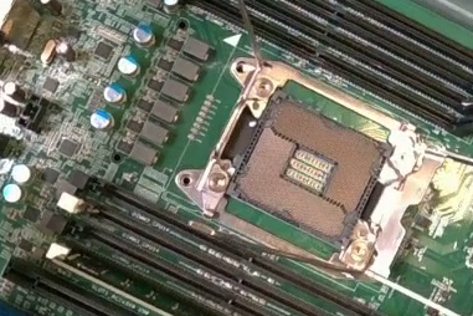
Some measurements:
- the square metal CPU socket est. width: 5.9 centimetres
